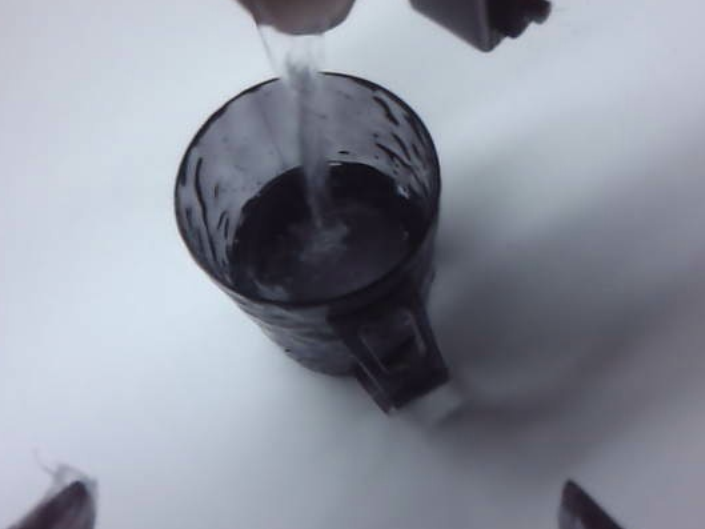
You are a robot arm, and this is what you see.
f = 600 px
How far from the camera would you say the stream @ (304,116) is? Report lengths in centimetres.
20.0 centimetres
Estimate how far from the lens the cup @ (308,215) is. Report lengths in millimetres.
245 millimetres
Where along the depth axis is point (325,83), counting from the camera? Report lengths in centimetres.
18.4 centimetres
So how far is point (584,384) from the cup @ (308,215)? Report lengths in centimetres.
12.9 centimetres
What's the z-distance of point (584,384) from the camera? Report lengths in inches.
9.3 inches
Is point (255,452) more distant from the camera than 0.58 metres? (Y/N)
N
